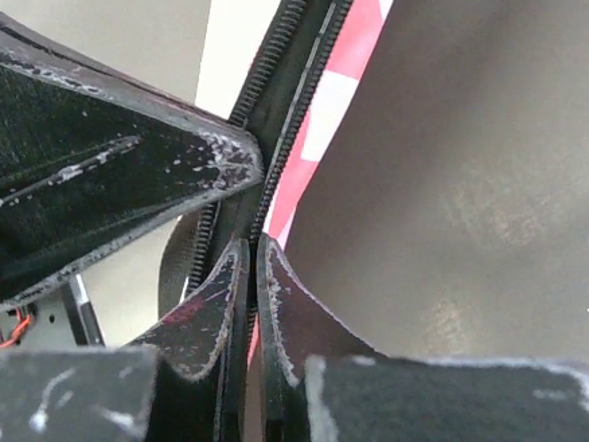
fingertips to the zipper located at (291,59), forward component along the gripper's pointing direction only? Around 33 mm.
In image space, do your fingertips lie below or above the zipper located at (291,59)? Below.
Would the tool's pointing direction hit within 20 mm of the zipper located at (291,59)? No.
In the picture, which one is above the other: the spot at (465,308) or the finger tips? The finger tips.
